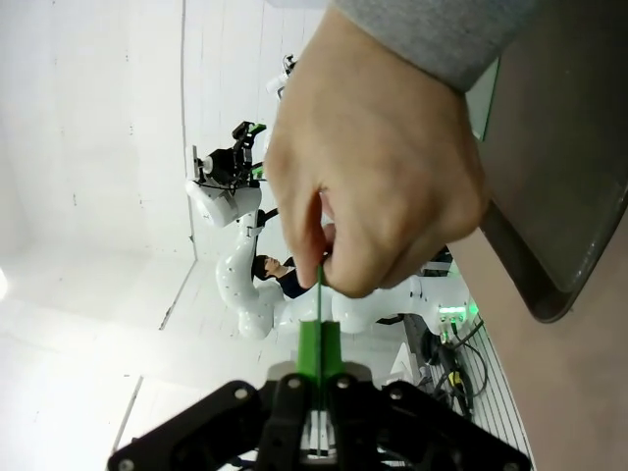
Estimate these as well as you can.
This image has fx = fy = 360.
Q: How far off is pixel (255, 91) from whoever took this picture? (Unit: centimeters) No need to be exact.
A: Roughly 278 centimeters.
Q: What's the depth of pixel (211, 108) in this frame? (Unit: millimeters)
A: I'd estimate 2850 millimeters.
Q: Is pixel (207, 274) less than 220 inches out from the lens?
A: Yes
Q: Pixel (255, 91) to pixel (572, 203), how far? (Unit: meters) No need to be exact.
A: 2.94 meters
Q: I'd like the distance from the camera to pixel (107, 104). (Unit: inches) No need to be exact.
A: The depth is 110 inches.
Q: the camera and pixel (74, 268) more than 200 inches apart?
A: No
